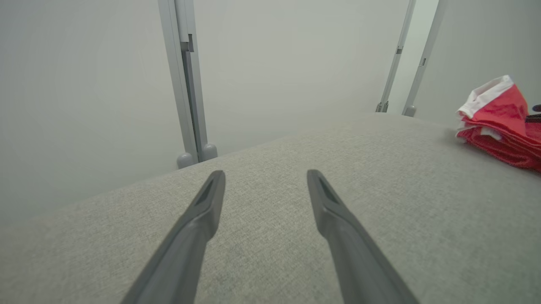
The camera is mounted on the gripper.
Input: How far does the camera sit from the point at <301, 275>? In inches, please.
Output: Looks like 5.2 in.
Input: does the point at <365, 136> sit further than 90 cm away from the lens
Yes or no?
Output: No.
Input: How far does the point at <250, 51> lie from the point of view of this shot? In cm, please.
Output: Around 52.8 cm.
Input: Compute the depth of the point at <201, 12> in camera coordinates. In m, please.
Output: The point at <201, 12> sits about 0.422 m away.
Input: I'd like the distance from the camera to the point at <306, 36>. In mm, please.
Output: It's roughly 622 mm from the lens.
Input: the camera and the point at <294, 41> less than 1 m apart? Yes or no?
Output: Yes.
